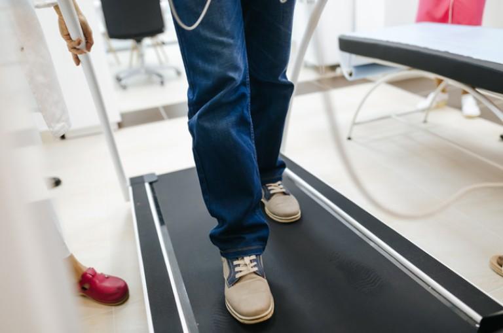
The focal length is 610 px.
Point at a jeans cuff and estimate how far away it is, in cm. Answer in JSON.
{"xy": [243, 252], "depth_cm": 160.8}
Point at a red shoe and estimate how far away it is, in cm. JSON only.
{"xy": [103, 288], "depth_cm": 180.2}
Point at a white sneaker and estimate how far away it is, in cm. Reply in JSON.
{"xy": [437, 101], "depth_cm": 317.2}
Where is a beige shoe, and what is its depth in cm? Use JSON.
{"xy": [247, 290], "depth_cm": 157.3}
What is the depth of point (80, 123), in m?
3.315
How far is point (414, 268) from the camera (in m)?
1.673
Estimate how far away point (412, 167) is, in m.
2.514
